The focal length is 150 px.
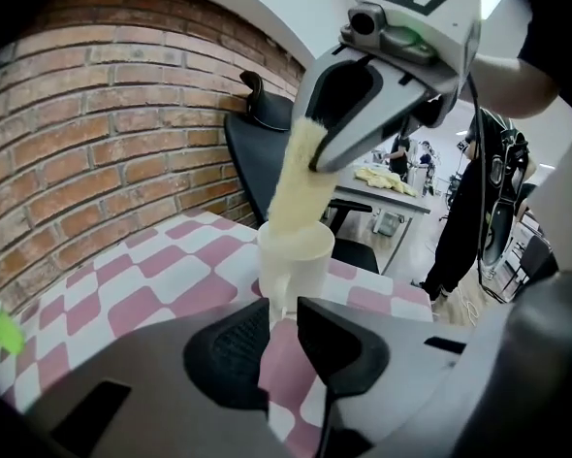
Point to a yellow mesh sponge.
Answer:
(299, 174)

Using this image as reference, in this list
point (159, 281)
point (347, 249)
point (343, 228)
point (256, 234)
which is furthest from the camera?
point (343, 228)

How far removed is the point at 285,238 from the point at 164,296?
0.651ft

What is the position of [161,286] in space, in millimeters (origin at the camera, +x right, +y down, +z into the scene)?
(-194, 91, 179)

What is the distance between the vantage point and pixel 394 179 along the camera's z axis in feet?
2.677

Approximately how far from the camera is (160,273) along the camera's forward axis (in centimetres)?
20.1

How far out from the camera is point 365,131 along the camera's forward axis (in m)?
0.080

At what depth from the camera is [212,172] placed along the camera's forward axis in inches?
17.67

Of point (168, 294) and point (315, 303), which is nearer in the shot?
point (315, 303)

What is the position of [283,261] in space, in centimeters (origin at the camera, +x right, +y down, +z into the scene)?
(-0.2, 2.9, 12.8)

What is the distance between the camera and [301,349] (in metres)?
0.132

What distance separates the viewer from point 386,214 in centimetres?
170.5

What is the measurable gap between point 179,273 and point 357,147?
0.287m

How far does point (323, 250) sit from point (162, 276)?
0.256 meters

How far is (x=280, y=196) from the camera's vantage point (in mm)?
122

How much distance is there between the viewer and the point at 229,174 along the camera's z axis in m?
0.514

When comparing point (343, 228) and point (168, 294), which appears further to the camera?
point (343, 228)

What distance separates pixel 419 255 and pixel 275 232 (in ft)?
7.113
